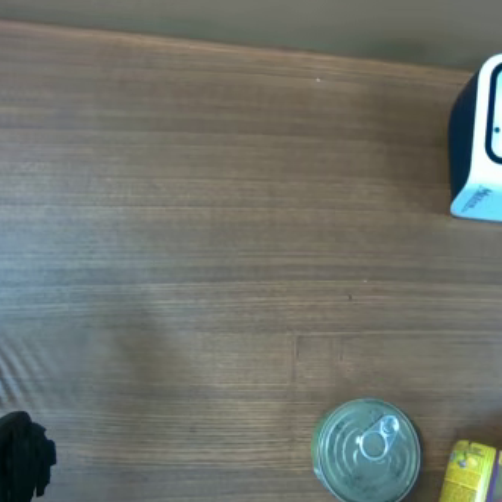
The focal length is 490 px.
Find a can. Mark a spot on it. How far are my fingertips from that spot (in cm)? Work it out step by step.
Where the fingertips would meet: pixel (282, 437), depth ≈ 9.5 cm
Can: pixel (366, 446), depth ≈ 35.1 cm
Forward = object depth - fingertip depth = 35.1 - 9.5 = 25.6 cm
Right of the fingertips ≈ 5.8 cm
Down from the fingertips ≈ 9.7 cm
Total distance = sqrt(forward^2 + right^2 + down^2) = sqrt(25.6^2 + 5.8^2 + 9.7^2) = 28.0 cm
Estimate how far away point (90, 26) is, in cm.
46.6
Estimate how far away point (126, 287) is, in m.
0.395
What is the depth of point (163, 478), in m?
0.357
